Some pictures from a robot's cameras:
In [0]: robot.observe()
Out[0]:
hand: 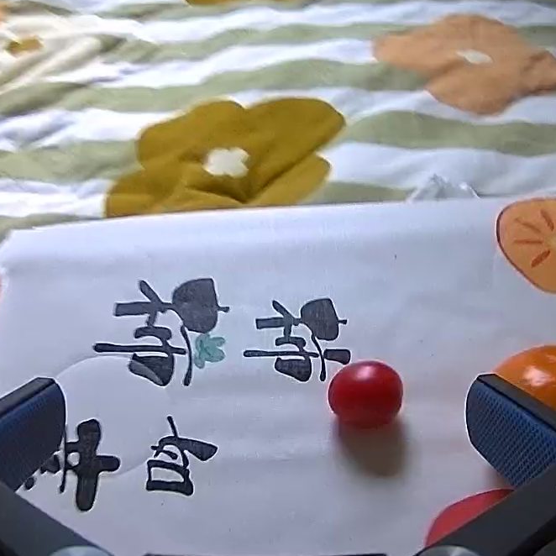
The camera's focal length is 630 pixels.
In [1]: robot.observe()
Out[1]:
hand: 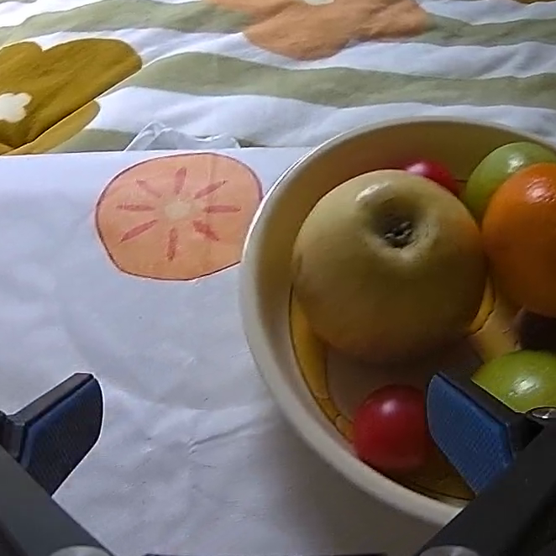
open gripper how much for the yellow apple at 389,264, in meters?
around 0.070 metres

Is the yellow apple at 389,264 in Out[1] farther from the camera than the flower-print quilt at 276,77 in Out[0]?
no

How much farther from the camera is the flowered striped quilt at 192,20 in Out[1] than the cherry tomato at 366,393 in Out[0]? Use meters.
0.467 metres

